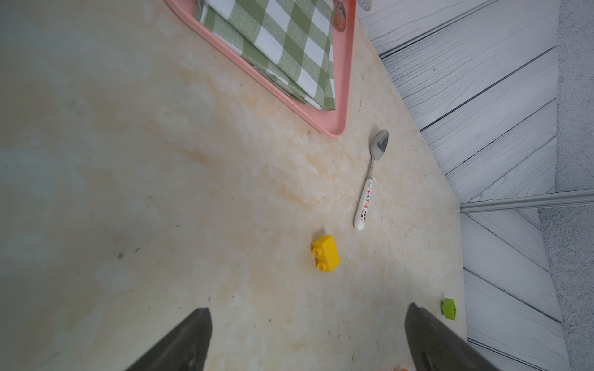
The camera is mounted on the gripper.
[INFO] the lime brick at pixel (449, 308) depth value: 490 mm
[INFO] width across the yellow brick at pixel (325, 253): 25 mm
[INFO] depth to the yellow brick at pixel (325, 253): 219 mm
